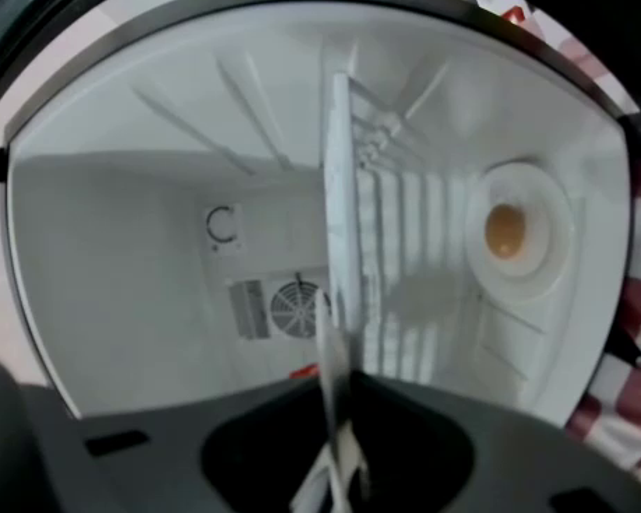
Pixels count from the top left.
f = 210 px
> Let me know the depth of the spot at (312, 243). (Unit: centimeters)
26.3 cm
> Which is at a greater distance from the camera, the spot at (300, 330) or the spot at (173, 257)?
The spot at (300, 330)
> Find the depth of the spot at (168, 323). (Unit: centimeters)
18.9 cm
